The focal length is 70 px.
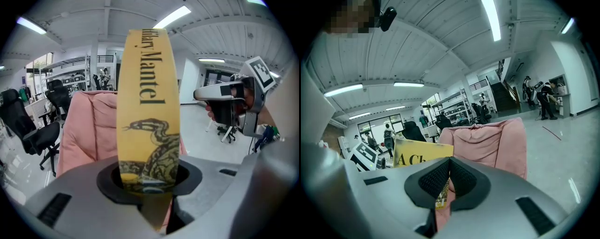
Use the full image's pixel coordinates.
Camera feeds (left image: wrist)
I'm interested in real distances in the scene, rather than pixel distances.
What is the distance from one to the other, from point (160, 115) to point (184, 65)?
4.057 metres

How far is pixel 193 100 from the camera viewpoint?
13.797ft

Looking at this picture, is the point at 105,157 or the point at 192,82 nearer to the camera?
the point at 105,157

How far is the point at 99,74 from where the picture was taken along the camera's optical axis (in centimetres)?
339.8

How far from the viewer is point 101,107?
1.261 feet

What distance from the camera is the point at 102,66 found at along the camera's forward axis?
11.136 ft

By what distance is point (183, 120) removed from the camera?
2.183 metres

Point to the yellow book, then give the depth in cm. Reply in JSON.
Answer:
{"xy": [148, 103], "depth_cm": 4.7}

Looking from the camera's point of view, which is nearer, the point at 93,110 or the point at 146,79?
the point at 146,79

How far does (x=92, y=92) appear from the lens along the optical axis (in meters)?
0.378

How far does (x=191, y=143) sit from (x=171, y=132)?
1.566m

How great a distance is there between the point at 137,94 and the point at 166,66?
1.36 inches

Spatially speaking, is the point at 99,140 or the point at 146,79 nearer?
the point at 146,79

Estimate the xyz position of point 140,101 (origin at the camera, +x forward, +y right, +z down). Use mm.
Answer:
(47, -6, -11)

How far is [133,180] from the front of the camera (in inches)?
1.91

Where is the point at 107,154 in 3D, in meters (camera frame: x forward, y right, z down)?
(0.372, -0.256, 0.223)

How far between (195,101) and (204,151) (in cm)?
444.3

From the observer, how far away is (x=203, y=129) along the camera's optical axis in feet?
5.620
